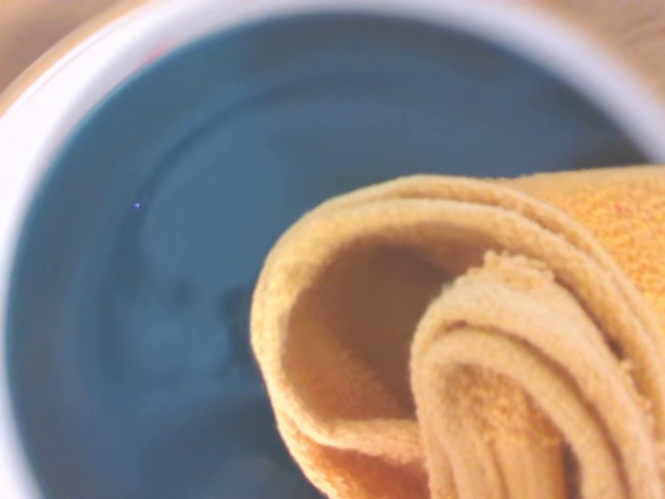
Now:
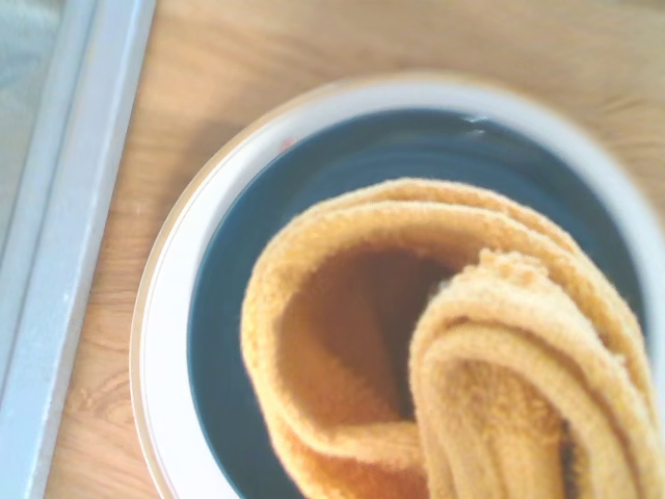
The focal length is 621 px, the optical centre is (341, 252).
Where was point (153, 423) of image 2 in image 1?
out of view
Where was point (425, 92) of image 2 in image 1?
out of view
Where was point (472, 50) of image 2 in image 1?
out of view
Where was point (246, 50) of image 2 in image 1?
out of view
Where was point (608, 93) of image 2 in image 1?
[637, 16]
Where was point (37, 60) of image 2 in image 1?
out of view
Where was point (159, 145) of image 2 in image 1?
out of view
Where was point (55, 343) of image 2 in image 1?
out of view
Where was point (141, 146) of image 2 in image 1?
out of view
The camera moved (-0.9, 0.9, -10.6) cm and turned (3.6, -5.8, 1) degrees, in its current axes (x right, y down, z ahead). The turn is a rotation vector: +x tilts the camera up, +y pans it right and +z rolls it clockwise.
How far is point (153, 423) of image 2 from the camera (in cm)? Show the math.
Match in image 1: out of view, so can't triangulate
Depth by eye ≈ 27.9 cm
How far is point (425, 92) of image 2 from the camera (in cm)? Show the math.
Match in image 1: out of view, so can't triangulate
Depth by eye ≈ 29.5 cm
